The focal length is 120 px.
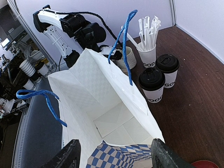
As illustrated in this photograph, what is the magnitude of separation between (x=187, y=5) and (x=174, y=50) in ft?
1.072

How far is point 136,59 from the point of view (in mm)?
627

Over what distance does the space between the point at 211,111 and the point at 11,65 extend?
470.4 cm

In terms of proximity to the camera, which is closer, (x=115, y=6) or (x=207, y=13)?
(x=207, y=13)

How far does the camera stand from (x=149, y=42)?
1.401 feet

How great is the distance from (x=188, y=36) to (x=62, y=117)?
2.578 feet

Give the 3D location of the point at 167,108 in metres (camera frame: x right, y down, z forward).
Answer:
(0.196, 0.093, 0.395)

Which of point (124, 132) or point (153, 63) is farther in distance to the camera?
point (153, 63)

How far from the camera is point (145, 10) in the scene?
2.308ft

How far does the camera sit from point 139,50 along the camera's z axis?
0.489 meters

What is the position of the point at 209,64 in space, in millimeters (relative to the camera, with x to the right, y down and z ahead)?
(457, -90, 435)

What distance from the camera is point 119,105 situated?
1.568 feet

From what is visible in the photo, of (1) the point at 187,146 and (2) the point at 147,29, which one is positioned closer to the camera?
(1) the point at 187,146

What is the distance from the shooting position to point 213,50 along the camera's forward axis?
0.478 meters

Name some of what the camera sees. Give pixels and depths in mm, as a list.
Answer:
- paper bag [115,116]: 453 mm

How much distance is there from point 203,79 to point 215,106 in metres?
0.129

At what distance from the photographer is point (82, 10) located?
2.129ft

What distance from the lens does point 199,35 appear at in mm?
553
